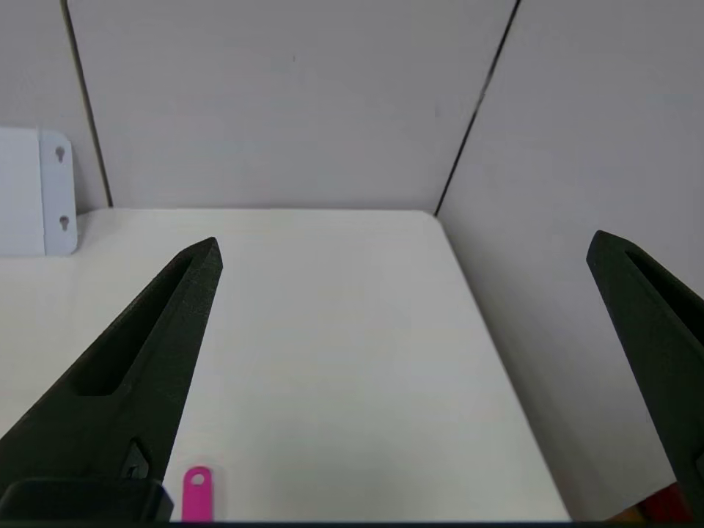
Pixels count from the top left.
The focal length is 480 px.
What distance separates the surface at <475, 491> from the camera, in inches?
15 inches

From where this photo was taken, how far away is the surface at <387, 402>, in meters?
0.43 meters

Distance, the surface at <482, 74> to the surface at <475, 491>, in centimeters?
41 centimeters

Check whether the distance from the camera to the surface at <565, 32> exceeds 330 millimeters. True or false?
True

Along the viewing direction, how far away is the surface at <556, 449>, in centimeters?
53 centimeters

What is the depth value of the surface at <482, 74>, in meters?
0.51 meters

